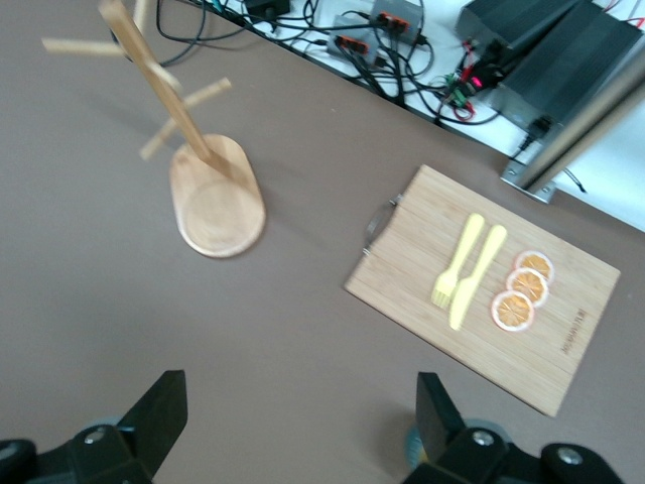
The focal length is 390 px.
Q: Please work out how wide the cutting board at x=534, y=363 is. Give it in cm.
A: 32.6 centimetres
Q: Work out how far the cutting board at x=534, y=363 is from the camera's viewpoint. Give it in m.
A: 0.535 metres
